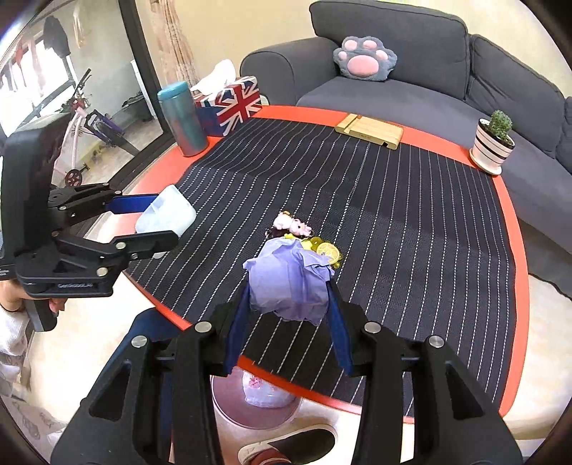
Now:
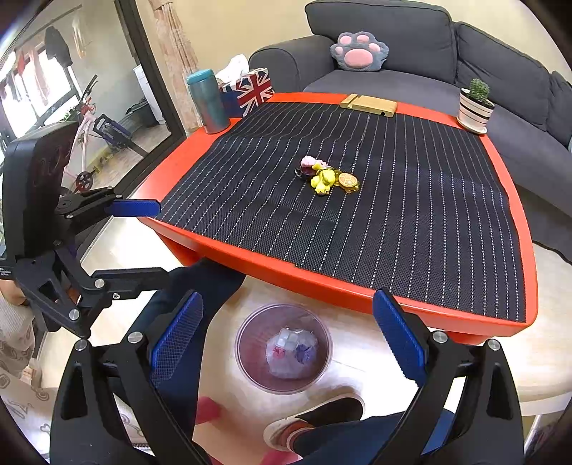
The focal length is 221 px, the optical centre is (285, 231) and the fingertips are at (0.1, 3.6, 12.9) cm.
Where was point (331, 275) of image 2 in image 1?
[290, 379]
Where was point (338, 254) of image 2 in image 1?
[300, 356]
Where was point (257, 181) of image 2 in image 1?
[223, 239]
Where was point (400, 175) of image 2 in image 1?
[395, 243]
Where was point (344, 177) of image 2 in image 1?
[323, 250]
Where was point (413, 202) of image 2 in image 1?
[404, 284]
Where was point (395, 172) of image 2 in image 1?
[389, 238]
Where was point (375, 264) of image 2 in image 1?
[339, 376]
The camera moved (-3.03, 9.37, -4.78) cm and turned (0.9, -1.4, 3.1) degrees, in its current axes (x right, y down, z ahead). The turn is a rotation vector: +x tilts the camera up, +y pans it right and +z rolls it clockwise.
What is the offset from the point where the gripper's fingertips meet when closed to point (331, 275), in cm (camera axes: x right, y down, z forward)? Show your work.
Match in image 1: (290, 379)
Lens distortion: too large to triangulate
Estimated depth ≈ 21.6 cm
Right of the camera = (x - centre x) · depth / focal length = (331 - 285) · 21.6 / 221 = 4.5 cm
Down from the camera = (y - centre y) · depth / focal length = (275 - 231) · 21.6 / 221 = 4.3 cm
From the fingertips = (right, down, depth) - fingertips = (4.5, 4.3, 21.6) - (0.1, 3.6, 12.9) = (4.4, 0.7, 8.7) cm
Between the fingers? no
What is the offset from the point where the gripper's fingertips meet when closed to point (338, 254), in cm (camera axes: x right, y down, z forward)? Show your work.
Match in image 1: (300, 356)
Lens distortion: too large to triangulate
Estimated depth ≈ 23.0 cm
Right of the camera = (x - centre x) · depth / focal length = (338 - 285) · 23.0 / 221 = 5.5 cm
Down from the camera = (y - centre y) · depth / focal length = (254 - 231) · 23.0 / 221 = 2.4 cm
From the fingertips = (right, down, depth) - fingertips = (5.5, 2.4, 23.0) - (0.1, 3.6, 12.9) = (5.4, -1.2, 10.1) cm
Between the fingers? no
